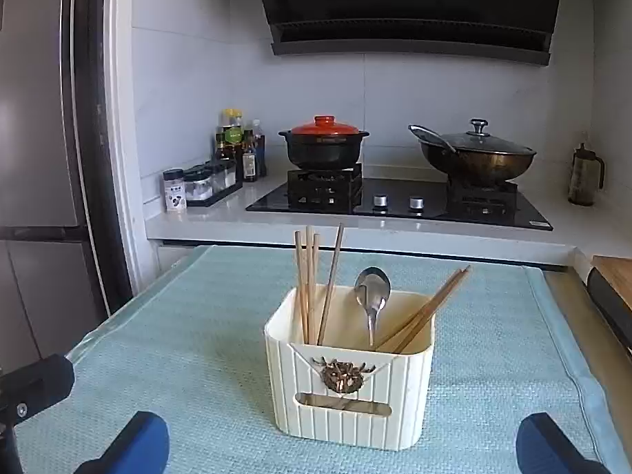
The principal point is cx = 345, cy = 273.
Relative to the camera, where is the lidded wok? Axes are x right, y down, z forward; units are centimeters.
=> 32.3, -31.3, 94.4
